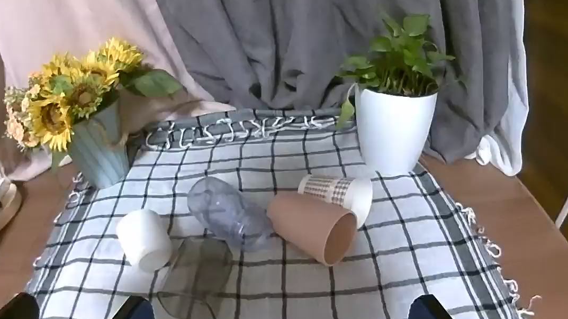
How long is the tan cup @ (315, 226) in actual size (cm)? 11.9 cm
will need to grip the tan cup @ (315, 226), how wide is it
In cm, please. 6.6 cm
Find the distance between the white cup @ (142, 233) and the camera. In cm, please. 40.1 cm
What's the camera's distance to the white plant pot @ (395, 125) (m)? 0.480 m
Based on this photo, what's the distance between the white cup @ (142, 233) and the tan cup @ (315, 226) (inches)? 8.8 in
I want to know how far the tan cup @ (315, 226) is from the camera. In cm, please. 38.7 cm
